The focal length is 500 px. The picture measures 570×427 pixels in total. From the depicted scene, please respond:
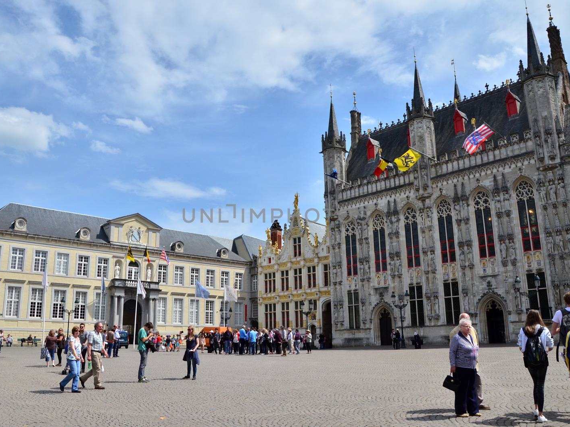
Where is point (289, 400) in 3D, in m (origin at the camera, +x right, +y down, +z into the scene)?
(0.09, 3.97, 10.68)

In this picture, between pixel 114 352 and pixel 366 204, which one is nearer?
pixel 114 352

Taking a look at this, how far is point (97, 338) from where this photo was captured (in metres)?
13.0

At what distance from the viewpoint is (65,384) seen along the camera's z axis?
12.1 meters

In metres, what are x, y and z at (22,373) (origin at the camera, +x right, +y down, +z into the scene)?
(-9.12, 5.56, 17.29)

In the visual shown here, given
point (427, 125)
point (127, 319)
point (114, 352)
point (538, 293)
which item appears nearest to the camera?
point (114, 352)

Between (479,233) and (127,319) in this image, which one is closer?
(479,233)

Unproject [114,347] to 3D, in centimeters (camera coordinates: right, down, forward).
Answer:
(-968, 758, 2831)

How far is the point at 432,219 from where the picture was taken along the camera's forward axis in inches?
1583

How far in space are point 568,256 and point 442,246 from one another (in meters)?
8.85

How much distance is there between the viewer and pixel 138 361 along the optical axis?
78.0ft

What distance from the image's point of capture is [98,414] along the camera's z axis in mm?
9207

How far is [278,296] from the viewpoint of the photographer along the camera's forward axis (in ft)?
182

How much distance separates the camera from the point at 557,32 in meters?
42.2

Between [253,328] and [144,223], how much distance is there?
26.3 metres

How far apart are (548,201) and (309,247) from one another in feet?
80.9

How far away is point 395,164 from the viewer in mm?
39796

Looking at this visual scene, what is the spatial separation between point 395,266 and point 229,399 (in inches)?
1269

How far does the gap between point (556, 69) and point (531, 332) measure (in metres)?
40.1

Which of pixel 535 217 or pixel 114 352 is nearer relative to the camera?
pixel 114 352

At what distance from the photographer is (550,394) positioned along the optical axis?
1044 cm

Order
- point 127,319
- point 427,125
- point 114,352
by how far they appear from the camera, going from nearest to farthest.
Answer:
point 114,352 → point 427,125 → point 127,319

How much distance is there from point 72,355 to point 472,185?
33282 mm
